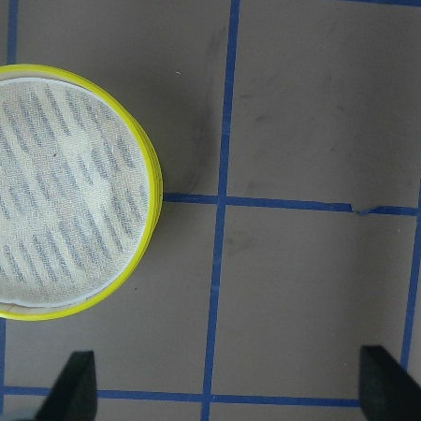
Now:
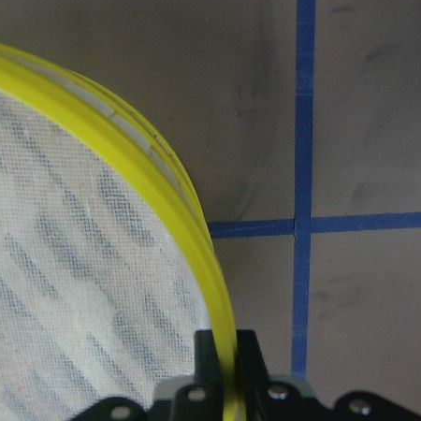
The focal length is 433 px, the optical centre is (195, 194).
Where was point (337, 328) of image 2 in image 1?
[237, 262]
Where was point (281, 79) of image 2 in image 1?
[214, 124]
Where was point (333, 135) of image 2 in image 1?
[239, 154]
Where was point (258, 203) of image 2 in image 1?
[199, 185]
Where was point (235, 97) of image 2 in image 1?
[192, 130]
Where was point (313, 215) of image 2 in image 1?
[227, 195]
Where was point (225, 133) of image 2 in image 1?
[185, 147]
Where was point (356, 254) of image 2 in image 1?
[249, 219]
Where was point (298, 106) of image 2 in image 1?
[222, 138]
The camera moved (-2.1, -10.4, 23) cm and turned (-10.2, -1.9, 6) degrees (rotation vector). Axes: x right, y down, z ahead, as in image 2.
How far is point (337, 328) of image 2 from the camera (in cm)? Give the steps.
Same point in image 1: (237, 262)
Lens distortion: small
With the camera's turn undone = (237, 262) rotated by (10.2, 1.9, -6) degrees = (254, 179)
Disparity in y = 179 - 328 = -149 px
Pixels from centre = 179 - 194 = -15 px
Depth = (focal length * move down - pixels from centre * move ahead) / disparity = (433 * (-10.4) - (-15) * 23) / (-149) = (-4503.2 - (-345)) / (-149) = -4158.2 / (-149) = 27.9 cm
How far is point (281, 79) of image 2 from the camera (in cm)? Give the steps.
Same point in image 1: (214, 124)
Lens distortion: small
With the camera's turn undone = (214, 124) rotated by (10.2, 1.9, -6) degrees = (218, 39)
Disparity in x = 218 - 281 = -63 px
Pixels from centre = 218 - 195 = 23 px
Depth = (focal length * move right - pixels from centre * move ahead) / disparity = (433 * (-2.1) - 23 * 23) / (-63) = (-909.3 - 529) / (-63) = -1438.3 / (-63) = 22.8 cm
